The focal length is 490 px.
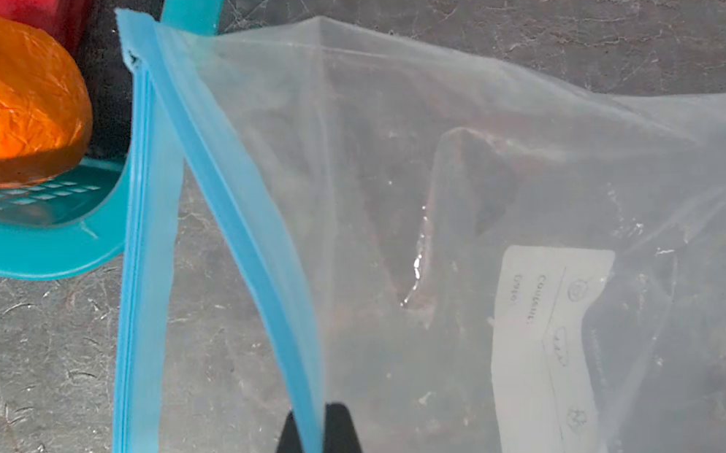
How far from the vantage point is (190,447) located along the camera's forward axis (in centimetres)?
23.0

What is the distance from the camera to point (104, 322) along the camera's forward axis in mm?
226

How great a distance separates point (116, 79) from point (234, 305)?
0.110 metres

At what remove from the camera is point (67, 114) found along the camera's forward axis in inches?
6.39

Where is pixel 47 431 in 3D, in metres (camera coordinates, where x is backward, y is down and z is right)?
(-0.220, 0.085, -0.142)

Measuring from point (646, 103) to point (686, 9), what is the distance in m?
0.062

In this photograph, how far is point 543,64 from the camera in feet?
0.886

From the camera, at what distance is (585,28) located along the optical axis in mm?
276

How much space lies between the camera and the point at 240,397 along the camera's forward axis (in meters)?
0.234

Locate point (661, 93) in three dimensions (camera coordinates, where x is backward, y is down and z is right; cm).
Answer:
(-28.0, -7.1, 16.4)

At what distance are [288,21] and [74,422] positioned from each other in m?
0.207

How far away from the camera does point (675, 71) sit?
11.14 inches

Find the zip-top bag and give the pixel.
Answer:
(694, 168)

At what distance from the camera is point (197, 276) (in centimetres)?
23.4
